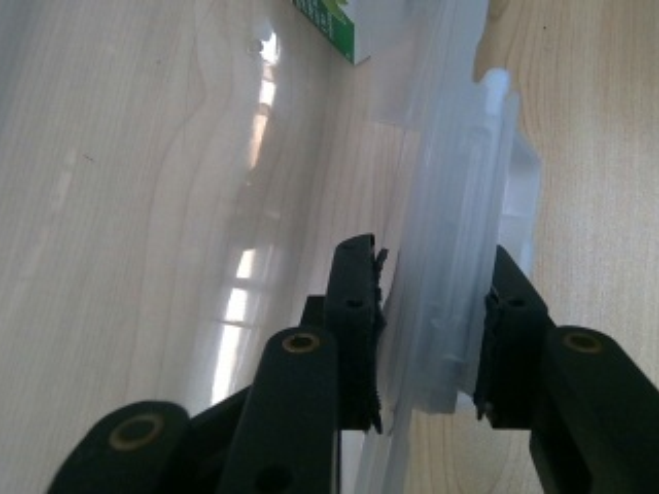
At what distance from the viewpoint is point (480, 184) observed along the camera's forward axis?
0.074m

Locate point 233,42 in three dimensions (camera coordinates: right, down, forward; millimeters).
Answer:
(-39, -84, 188)

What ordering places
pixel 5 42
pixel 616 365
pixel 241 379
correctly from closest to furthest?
pixel 616 365
pixel 241 379
pixel 5 42

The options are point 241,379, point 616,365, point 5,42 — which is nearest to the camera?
point 616,365

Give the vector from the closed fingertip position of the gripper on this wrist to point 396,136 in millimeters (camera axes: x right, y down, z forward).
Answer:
(7, -53, 70)

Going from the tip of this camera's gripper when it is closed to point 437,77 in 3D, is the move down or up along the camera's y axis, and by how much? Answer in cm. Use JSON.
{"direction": "up", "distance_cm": 3.7}

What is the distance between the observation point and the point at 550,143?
180mm

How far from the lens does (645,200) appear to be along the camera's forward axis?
0.573ft

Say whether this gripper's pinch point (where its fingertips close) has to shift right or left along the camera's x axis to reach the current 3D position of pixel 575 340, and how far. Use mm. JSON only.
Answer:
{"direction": "right", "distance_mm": 19}

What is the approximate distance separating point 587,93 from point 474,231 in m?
0.152

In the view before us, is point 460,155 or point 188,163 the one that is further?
point 188,163

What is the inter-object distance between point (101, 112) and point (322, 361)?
163 millimetres

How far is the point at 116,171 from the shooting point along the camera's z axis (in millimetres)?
180

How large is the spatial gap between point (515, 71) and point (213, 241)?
145mm

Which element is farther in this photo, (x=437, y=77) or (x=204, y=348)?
(x=204, y=348)

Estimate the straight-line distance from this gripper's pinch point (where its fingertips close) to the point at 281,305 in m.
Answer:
0.073

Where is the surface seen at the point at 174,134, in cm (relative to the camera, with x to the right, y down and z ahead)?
(-6.1, -4.4, 18.2)

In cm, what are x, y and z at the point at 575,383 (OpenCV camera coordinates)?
(3.4, 1.9, 5.8)

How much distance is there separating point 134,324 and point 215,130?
0.080 m

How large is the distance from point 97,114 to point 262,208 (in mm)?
75

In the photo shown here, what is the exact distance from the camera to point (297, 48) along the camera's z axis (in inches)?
7.37

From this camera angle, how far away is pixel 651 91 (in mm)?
182

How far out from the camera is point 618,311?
0.554 ft

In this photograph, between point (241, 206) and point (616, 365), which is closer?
point (616, 365)

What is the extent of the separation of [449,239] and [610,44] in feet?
0.576

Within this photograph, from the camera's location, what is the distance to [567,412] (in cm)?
5.8

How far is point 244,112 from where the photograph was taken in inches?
7.22
